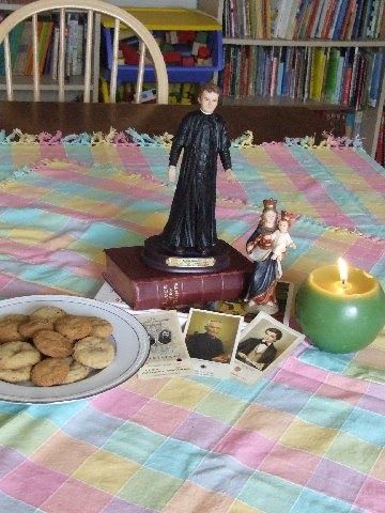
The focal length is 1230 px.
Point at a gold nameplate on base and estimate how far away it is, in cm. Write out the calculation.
Location: (189, 262)
Edge pixels: (166, 262), (214, 262)
Size in the image = 214 - 166 = 48 px
Real size ~ 6.5 cm
Depth = focal length * real size / size in the image = 1230 * 6.5 / 48 = 166.6 cm
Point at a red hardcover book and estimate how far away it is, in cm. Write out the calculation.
Location: (172, 283)
Edge pixels: (104, 277), (247, 283)
Size in the image = sqrt((247 - 104)**2 + (283 - 277)**2) = 143 px
Real size ~ 19.3 cm
Depth = focal length * real size / size in the image = 1230 * 19.3 / 143 = 166.0 cm
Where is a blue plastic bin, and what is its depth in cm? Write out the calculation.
Location: (170, 70)
Edge pixels: (105, 65), (222, 63)
Size in the image = sqrt((222 - 105)**2 + (65 - 63)**2) = 117 px
Real size ~ 37.3 cm
Depth = focal length * real size / size in the image = 1230 * 37.3 / 117 = 392.1 cm
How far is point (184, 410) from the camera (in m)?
1.465
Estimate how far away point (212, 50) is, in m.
3.935
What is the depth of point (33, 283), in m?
1.734
